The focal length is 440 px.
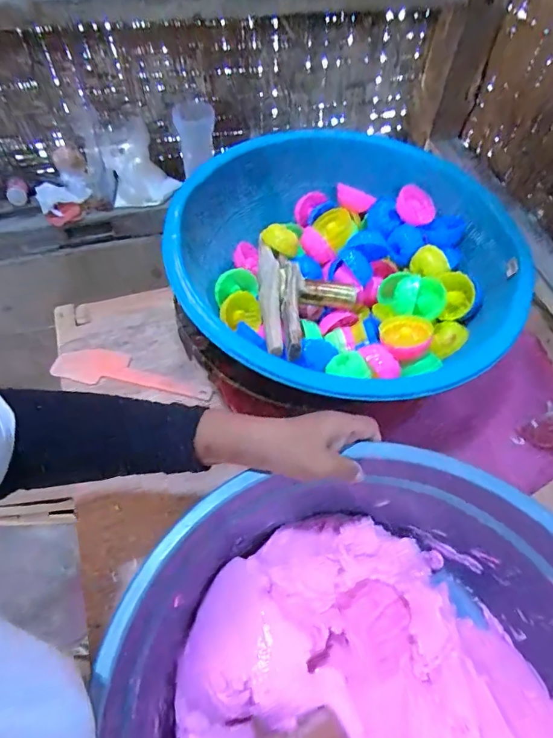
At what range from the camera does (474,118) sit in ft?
2.979

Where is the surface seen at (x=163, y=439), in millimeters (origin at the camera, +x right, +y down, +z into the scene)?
(-96, 60, 372)

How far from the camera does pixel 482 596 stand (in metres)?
0.477

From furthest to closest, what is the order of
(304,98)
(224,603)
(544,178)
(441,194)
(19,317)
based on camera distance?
(19,317) > (304,98) > (544,178) > (441,194) > (224,603)

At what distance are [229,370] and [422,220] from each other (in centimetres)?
34.7

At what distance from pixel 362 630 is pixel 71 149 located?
0.926 m

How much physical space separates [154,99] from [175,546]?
0.838 m

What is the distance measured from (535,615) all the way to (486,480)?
0.147 m

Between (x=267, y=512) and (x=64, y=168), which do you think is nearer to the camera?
(x=267, y=512)

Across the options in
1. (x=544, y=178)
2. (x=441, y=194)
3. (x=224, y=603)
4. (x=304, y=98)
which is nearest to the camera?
(x=224, y=603)

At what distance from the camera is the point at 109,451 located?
36.7 cm

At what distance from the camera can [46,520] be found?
4.117ft

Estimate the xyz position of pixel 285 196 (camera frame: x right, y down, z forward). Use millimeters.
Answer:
(14, -260, 665)

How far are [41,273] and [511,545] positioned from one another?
102.4 cm

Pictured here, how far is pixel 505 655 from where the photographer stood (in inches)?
17.38

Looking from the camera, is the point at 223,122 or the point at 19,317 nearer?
the point at 223,122

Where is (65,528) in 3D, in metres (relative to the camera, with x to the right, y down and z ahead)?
(-0.607, 0.459, 1.267)

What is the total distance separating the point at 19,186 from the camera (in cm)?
85.0

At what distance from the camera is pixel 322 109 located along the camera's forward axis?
36.40 inches

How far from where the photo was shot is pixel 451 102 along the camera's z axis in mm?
913

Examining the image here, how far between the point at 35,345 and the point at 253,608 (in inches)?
37.55

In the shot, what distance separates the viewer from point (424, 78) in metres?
0.905

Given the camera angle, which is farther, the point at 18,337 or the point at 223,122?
the point at 18,337
